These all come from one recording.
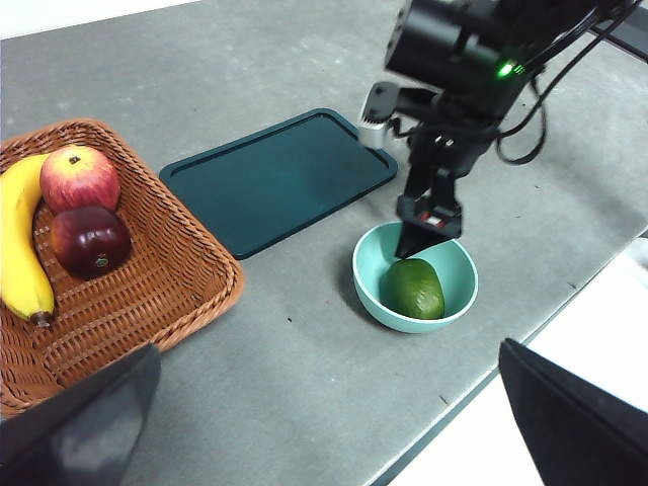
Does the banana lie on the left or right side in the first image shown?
Left
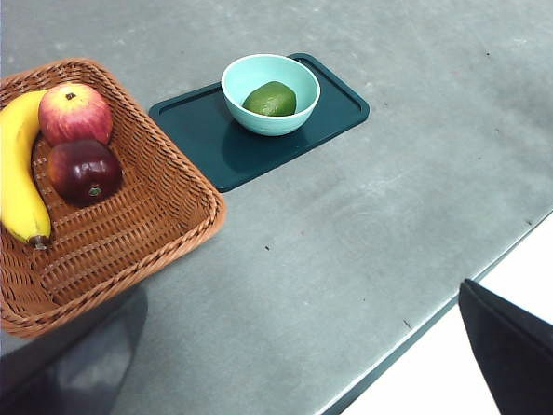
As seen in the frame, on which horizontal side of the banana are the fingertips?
Right
